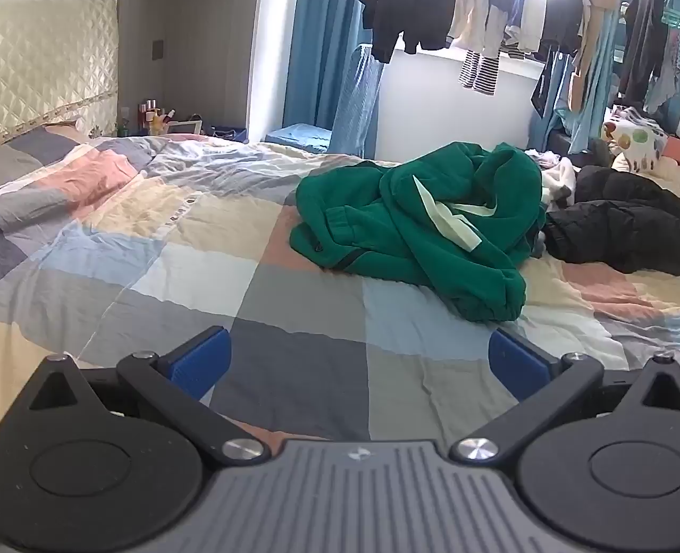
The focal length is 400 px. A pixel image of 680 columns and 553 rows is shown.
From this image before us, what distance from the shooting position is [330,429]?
446 mm

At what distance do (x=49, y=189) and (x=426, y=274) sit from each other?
0.80 m

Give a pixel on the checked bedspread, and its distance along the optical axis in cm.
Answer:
(175, 250), 72.0 cm

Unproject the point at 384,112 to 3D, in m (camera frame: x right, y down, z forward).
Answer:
(0.288, -1.070, 2.448)

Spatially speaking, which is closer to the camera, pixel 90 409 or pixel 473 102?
pixel 90 409

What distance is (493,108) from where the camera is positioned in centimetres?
237.5

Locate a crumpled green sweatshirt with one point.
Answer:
[414,224]

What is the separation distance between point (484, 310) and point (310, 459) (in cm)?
61.2

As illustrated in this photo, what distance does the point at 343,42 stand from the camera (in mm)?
2154

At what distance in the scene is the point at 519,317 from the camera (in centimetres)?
63.1

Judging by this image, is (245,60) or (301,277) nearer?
(301,277)

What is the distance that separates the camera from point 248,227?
0.83m

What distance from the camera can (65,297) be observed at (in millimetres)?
542

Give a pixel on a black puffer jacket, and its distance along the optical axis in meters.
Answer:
(627,229), 0.792 meters

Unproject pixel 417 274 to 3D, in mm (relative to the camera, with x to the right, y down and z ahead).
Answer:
(141, -4, 717)

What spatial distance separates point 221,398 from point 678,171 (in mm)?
2343

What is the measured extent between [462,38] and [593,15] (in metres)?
0.69

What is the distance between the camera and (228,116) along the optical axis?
1.72 metres

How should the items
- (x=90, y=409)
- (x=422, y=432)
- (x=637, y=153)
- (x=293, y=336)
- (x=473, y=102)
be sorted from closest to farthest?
(x=90, y=409)
(x=422, y=432)
(x=293, y=336)
(x=637, y=153)
(x=473, y=102)

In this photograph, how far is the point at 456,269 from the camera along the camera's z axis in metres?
0.67

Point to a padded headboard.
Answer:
[16, 69]
